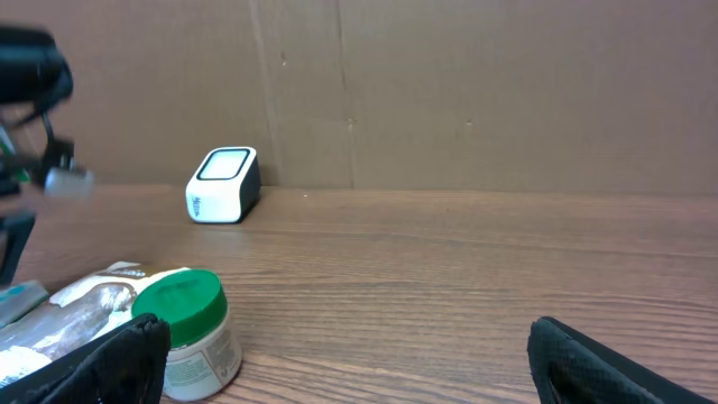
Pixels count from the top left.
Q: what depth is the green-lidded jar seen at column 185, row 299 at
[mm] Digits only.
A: 275
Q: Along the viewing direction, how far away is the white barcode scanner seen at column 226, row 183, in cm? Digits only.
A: 55.1
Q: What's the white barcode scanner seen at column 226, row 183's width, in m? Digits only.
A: 0.114
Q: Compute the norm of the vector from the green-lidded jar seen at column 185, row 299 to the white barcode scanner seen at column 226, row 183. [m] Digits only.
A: 0.302
